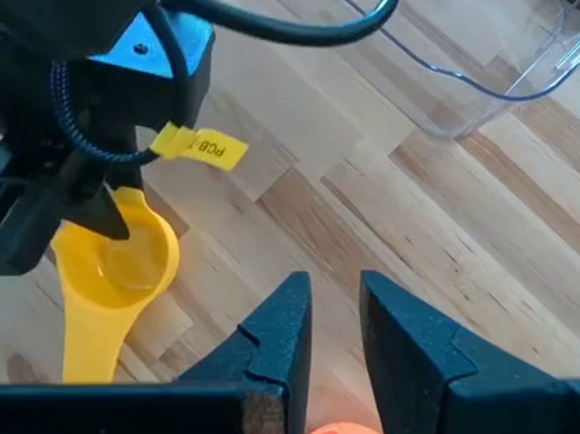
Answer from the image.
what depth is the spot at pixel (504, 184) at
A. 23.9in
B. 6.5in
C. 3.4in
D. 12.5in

D. 12.5in

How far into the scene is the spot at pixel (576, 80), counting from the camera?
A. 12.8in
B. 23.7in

A. 12.8in

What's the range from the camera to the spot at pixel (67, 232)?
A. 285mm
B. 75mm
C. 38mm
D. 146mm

A. 285mm

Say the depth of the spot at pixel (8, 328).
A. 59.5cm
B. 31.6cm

B. 31.6cm

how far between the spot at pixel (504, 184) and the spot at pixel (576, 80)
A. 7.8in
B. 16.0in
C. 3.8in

C. 3.8in

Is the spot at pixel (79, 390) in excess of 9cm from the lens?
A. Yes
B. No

B. No

